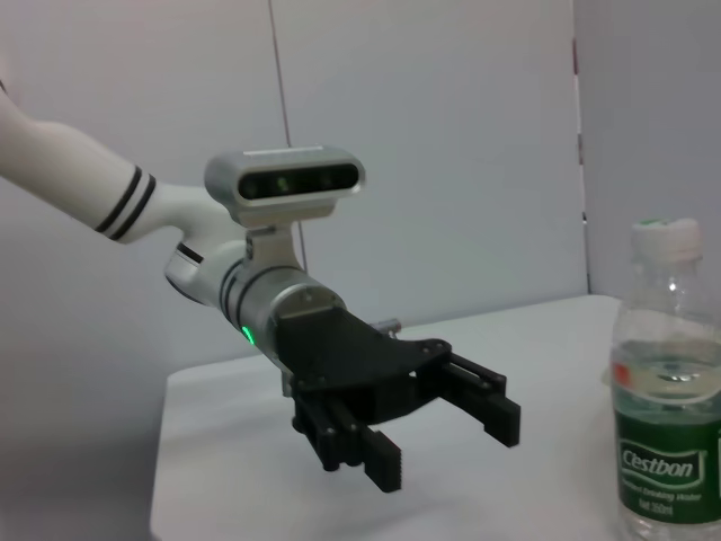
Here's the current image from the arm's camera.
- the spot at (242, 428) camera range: 0.612 meters
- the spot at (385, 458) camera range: 0.322 meters
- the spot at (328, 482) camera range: 0.491 meters
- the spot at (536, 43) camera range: 0.897 meters
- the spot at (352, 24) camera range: 0.832 meters
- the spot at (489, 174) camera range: 0.911 meters
